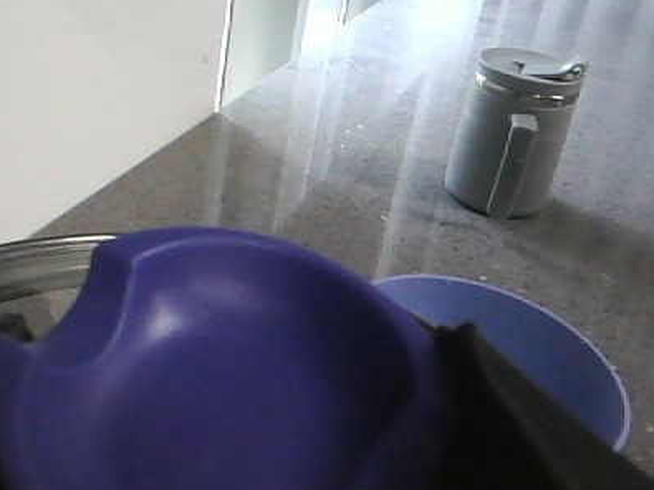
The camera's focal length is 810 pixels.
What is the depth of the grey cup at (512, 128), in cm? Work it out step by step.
Real span ~ 14.3 cm
Endpoints: (487, 215), (536, 51)
Apparent span = sqrt((536 - 487)**2 + (215 - 51)**2) = 171 px
Distance = focal length * real span / apparent span = 810 * 14.3 / 171 = 67.7 cm
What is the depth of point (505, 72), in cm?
64.1
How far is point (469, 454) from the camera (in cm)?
9.3
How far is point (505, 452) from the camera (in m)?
0.084
